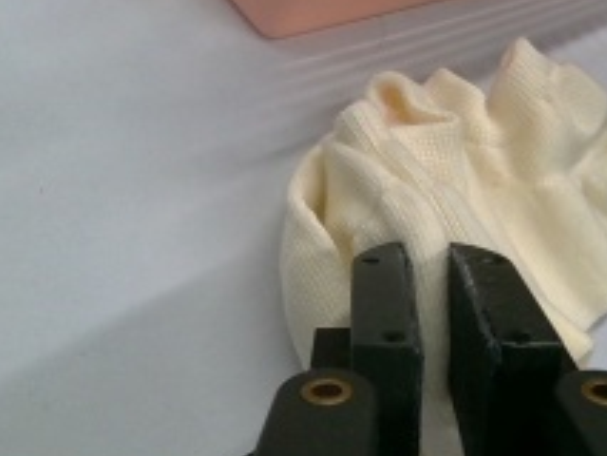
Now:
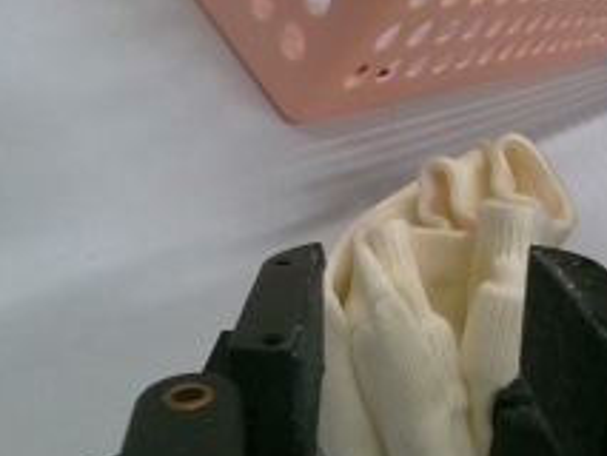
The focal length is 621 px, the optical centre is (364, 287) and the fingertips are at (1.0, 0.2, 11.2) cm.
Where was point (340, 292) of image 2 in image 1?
[317, 206]
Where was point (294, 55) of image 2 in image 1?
out of view
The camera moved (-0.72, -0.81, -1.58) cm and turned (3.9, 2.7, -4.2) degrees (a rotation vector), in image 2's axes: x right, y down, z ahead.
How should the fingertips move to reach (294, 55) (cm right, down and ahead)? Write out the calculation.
Match in image 1: out of view, so can't triangulate
Depth ≈ 17.1 cm
Right of the camera = (x - centre x) * depth / focal length = (294 - 364) * 17.1 / 621 = -1.9 cm
Down from the camera = (y - centre y) * depth / focal length = (55 - 287) * 17.1 / 621 = -6.4 cm
From the fingertips = (right, down, depth) - fingertips = (-1.9, -6.4, 17.1) - (1.0, 0.2, 11.2) = (-2.9, -6.6, 5.9) cm
Would the fingertips close on that exact spot? no
